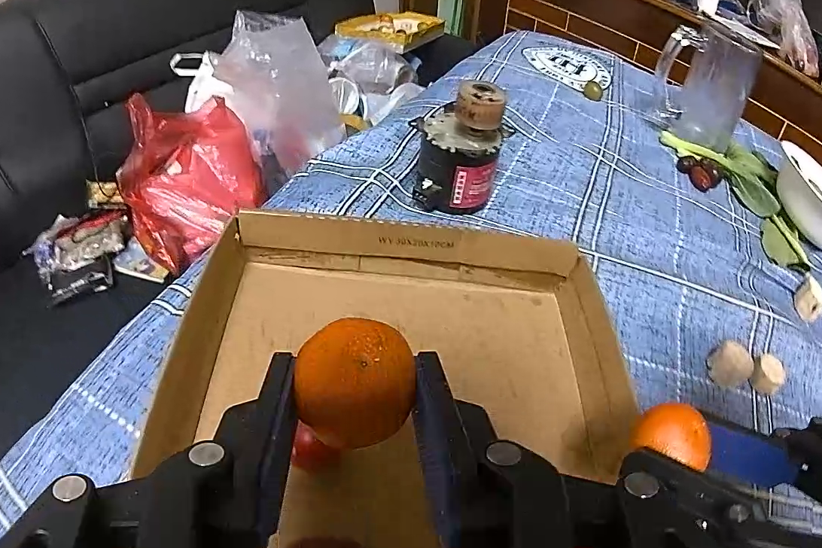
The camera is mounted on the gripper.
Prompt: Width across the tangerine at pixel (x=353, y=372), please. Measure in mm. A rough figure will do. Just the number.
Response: 29

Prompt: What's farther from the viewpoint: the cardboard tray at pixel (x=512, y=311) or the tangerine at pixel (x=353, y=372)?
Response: cardboard tray

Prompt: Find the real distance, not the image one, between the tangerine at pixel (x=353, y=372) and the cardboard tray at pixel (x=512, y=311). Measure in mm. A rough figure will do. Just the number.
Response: 182

